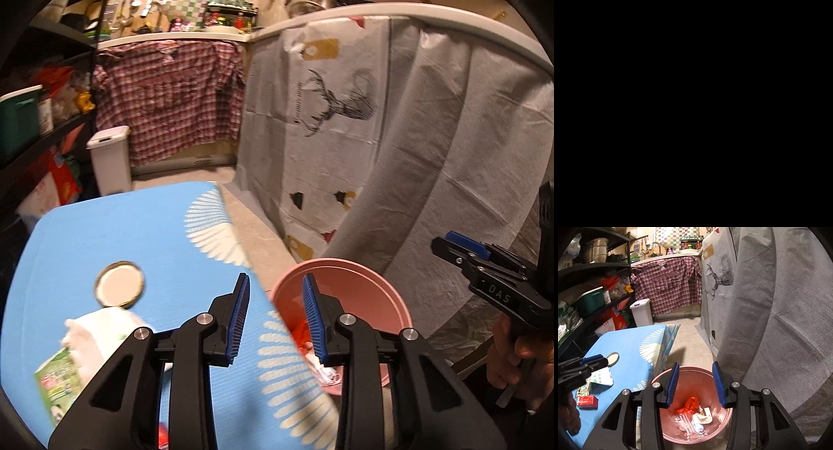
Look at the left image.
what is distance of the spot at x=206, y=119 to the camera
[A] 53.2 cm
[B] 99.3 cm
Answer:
[B]
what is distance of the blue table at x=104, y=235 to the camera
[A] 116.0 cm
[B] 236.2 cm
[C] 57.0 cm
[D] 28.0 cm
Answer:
[D]
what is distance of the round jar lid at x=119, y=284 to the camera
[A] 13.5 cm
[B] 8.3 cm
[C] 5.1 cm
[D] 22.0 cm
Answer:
[D]
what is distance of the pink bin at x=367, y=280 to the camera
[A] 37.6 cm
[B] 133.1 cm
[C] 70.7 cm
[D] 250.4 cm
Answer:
[A]
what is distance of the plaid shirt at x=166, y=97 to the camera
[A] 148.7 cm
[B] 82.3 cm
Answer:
[B]
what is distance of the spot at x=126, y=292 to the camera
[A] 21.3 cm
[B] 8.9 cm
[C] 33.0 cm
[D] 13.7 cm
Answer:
[A]
